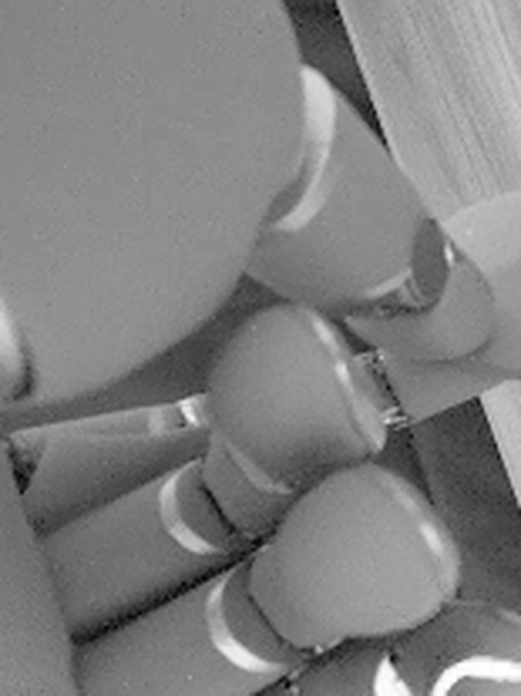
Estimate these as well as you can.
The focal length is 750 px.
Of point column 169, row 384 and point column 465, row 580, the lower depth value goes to point column 465, row 580.
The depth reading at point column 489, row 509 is fifty centimetres.
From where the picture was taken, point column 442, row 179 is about fifty-three centimetres away.
